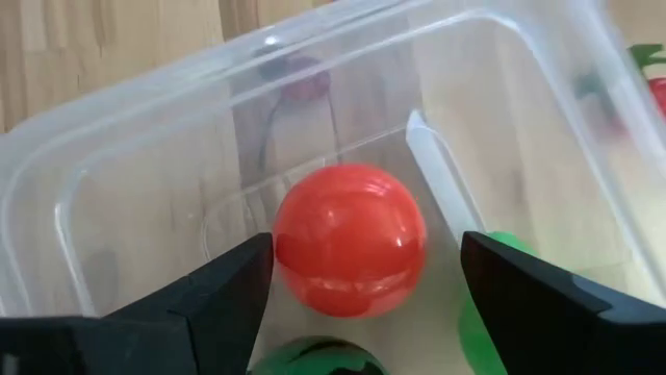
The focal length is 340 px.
the red ball at (350, 239) vs pixel (54, 150) nearer: The red ball at (350, 239).
depth at pixel (635, 52): 17.0 cm.
pixel (126, 41) depth: 15.4 cm.
depth to pixel (194, 208): 14.8 cm.
pixel (75, 191) camera range: 14.6 cm.
